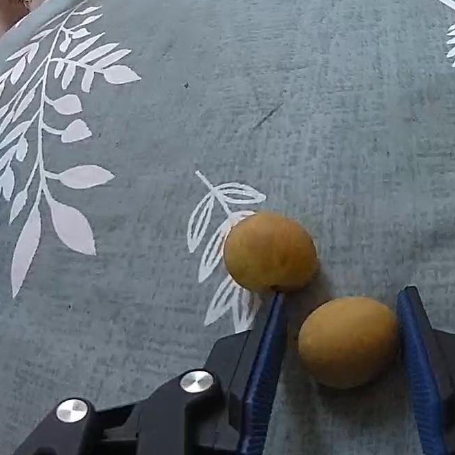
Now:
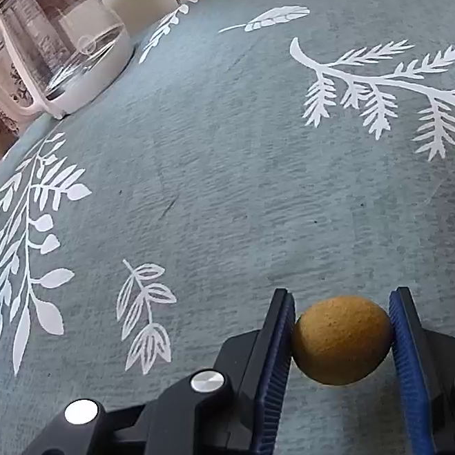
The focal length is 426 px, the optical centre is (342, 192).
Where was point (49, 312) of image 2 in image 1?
[72, 220]
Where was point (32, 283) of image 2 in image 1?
[46, 177]
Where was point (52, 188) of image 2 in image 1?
[82, 65]
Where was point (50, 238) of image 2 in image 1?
[77, 124]
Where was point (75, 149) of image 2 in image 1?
[117, 26]
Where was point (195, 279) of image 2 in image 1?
[321, 219]
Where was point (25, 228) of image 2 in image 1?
[40, 107]
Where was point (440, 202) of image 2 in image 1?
out of view
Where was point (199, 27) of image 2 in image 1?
out of view
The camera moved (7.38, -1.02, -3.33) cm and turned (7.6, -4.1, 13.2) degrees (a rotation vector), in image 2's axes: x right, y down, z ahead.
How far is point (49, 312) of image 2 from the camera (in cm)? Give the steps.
Same point in image 1: (72, 220)
Lens distortion: too large to triangulate
Depth by eye ~ 20.7 cm
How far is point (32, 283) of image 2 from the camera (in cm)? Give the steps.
Same point in image 1: (46, 177)
Lens distortion: too large to triangulate
Depth by eye ~ 23.3 cm
